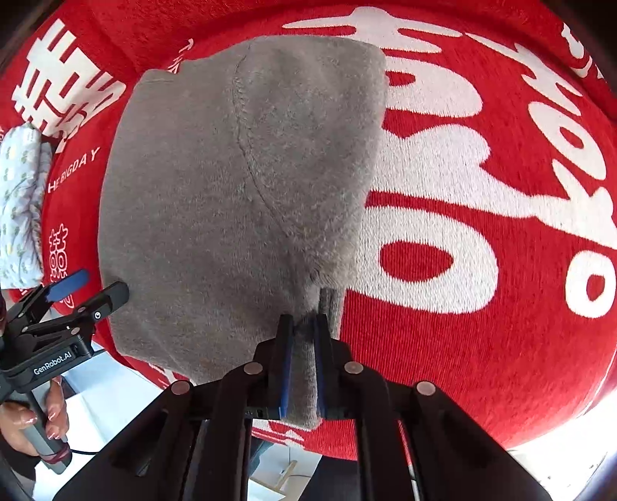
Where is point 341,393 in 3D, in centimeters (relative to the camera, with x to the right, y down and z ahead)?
(1.4, 4.7, 7.3)

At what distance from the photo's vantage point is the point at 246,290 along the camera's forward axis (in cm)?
13.5

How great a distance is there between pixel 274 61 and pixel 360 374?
0.185 m

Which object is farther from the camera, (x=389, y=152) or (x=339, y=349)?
(x=389, y=152)

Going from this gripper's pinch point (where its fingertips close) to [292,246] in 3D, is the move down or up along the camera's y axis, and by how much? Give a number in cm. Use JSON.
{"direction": "up", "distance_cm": 4.4}

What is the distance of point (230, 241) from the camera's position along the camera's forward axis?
0.134m

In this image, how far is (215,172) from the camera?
0.134m

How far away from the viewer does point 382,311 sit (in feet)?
0.441

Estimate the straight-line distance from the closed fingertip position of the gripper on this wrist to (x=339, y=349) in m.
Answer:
0.037

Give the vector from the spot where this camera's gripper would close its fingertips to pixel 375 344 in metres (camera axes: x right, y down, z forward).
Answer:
(0.045, 0.016, 0.008)

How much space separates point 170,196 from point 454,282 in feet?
0.643

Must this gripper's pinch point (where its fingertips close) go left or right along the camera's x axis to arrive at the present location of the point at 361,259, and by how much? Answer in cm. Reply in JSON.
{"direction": "right", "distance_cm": 3.4}

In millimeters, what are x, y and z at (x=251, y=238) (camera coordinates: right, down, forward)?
(-29, -12, 131)

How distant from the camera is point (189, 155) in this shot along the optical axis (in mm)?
140

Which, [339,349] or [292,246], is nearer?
[339,349]

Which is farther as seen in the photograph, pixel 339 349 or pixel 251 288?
pixel 251 288

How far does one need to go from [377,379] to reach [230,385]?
0.050 meters

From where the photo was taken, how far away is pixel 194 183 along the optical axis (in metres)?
0.139

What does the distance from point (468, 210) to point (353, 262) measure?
80mm

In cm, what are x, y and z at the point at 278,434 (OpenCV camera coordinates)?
(-2.4, 17.7, 19.3)

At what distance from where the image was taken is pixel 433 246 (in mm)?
123

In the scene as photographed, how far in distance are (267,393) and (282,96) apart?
0.155 metres

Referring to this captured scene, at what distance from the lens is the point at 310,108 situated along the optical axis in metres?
0.117

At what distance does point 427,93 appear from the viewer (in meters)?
0.116

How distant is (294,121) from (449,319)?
152mm
